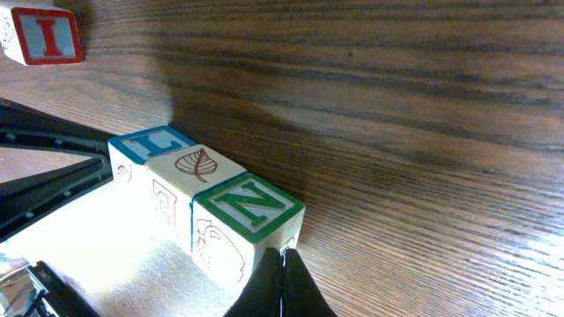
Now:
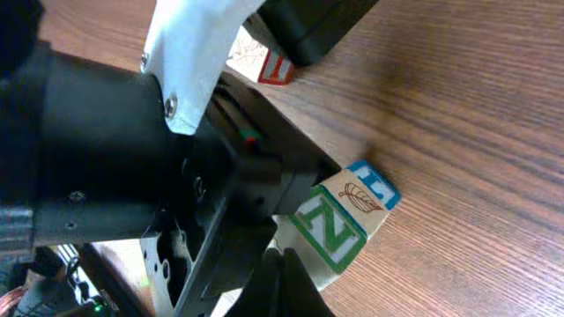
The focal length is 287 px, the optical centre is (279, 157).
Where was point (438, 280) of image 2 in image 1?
hidden
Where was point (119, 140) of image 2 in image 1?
out of view
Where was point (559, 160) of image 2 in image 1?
[269, 47]
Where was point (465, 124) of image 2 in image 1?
[197, 40]
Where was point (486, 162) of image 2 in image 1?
[225, 75]
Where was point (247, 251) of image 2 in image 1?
moved
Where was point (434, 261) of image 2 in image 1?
hidden
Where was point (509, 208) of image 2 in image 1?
[258, 119]
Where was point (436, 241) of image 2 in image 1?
hidden
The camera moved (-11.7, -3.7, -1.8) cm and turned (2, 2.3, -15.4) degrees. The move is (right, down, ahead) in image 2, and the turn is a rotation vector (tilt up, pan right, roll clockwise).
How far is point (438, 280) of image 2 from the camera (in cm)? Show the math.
Match in image 1: hidden, so can't triangulate
Depth by eye ~ 15.4 cm
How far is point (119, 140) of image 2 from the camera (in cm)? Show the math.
Match in image 1: out of view, so can't triangulate
Depth by eye ~ 7.7 cm
